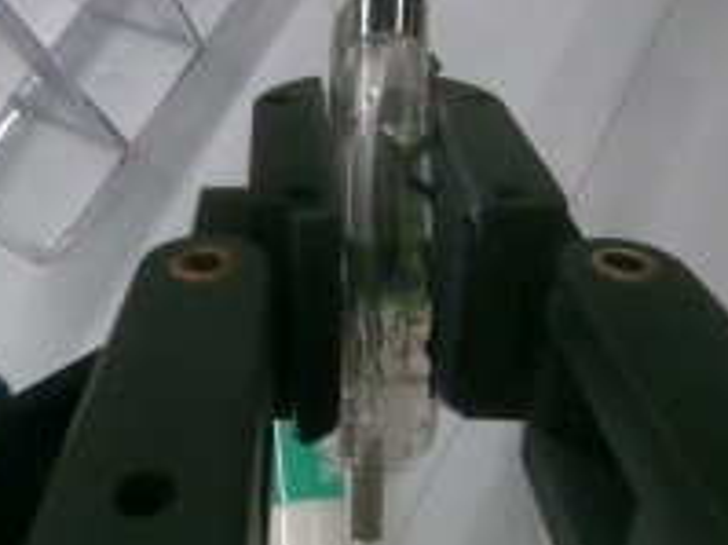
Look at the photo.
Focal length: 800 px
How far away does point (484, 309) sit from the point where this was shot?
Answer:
around 85 millimeters
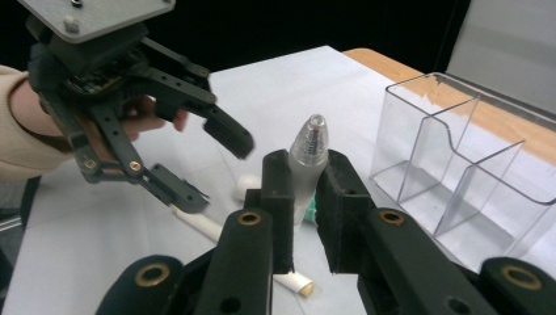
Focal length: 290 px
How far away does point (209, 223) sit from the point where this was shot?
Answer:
around 248 millimeters
